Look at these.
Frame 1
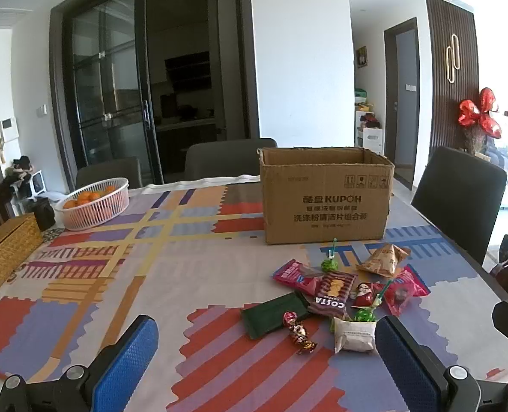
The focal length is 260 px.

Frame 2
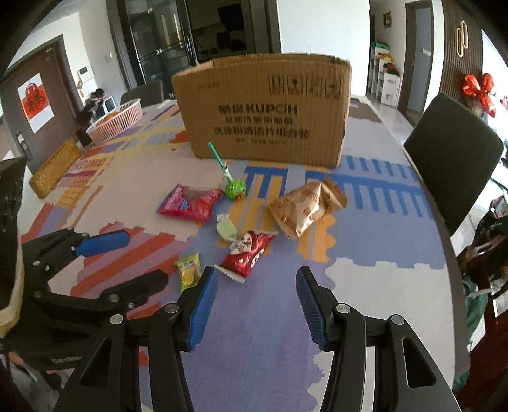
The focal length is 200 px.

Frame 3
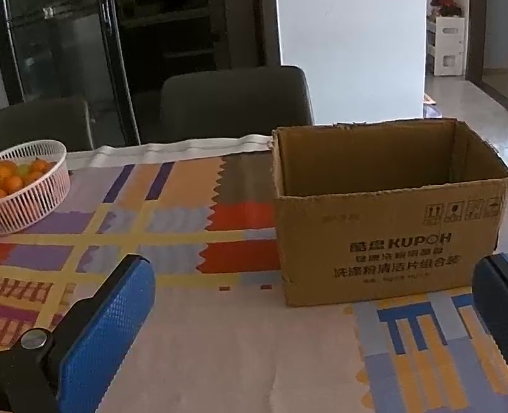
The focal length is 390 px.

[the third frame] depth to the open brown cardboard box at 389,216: 33.3 cm
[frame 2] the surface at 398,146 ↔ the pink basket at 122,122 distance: 80.2 cm
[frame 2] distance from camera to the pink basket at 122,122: 50.6 cm
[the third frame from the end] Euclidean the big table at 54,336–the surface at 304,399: 36.8 cm
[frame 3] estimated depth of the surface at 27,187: 58.0 cm
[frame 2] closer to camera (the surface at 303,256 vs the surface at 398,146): The surface at 303,256
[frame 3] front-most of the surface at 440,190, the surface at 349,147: The surface at 440,190
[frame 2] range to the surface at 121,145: 44.3 cm
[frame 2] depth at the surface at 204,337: 14.5 cm
